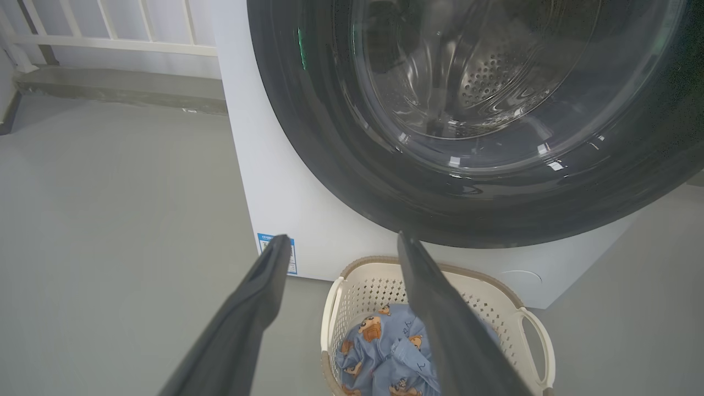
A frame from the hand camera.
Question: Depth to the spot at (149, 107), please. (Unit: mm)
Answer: 1145 mm

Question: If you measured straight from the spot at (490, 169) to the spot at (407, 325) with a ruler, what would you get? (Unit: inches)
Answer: 10.8 in

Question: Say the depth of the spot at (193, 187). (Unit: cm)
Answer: 76.1 cm

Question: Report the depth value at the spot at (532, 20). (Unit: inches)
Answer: 10.8 in

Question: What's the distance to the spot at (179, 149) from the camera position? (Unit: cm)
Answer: 91.4 cm

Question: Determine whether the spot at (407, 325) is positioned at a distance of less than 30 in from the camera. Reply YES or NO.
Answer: YES

